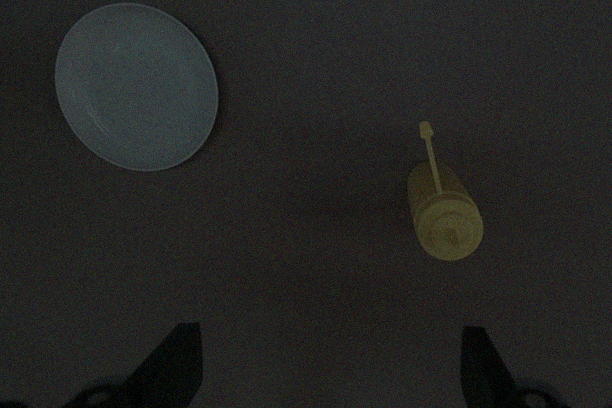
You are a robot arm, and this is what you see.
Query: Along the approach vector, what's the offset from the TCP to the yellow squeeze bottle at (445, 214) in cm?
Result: Looks like 23.9 centimeters.
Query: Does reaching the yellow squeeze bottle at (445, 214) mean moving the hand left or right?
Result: From what I can see, right.
